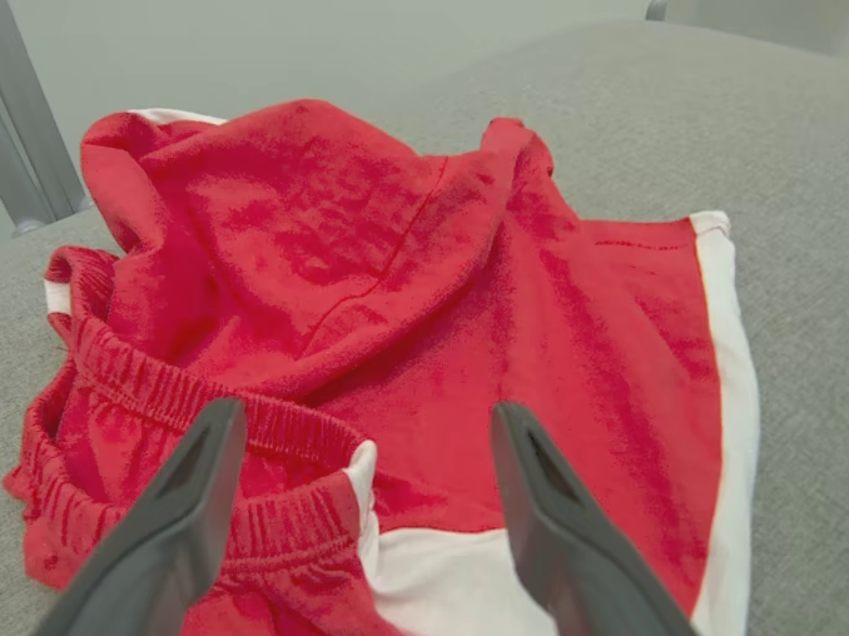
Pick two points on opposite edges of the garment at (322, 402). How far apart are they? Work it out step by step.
Physical size ~ 22.1 cm
Endpoints: (53, 378), (759, 443)
Apparent size = sqrt((759 - 53)**2 + (443 - 378)**2) = 709 px
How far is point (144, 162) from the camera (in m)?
0.245
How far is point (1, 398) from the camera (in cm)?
23.0
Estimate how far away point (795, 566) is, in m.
0.168
